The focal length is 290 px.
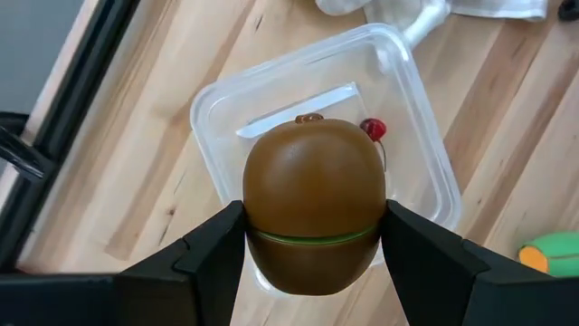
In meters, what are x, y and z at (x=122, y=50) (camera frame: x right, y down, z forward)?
(-0.161, -0.110, 0.278)

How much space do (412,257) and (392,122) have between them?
228 millimetres

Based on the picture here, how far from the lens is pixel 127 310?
0.038 m

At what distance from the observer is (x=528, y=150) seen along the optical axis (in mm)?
294

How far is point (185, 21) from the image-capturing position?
0.915ft

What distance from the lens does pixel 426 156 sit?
292mm

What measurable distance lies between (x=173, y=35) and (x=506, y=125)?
13.40 inches

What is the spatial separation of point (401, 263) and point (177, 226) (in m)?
0.250

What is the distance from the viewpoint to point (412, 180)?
29.3 centimetres

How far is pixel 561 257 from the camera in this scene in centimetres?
27.5

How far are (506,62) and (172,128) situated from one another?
0.336 metres

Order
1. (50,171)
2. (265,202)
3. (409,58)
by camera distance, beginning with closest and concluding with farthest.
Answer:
(265,202) < (409,58) < (50,171)

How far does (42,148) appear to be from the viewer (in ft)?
0.900

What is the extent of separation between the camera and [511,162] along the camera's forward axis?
11.59 inches

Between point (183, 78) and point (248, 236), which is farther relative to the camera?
point (183, 78)

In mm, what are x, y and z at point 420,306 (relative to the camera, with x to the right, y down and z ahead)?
(35, 38, 78)

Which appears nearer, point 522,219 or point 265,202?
point 265,202

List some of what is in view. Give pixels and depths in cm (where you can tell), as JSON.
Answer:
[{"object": "brown kiwi-like ball", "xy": [315, 196], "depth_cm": 8.7}, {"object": "small red berry", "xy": [373, 129]}]
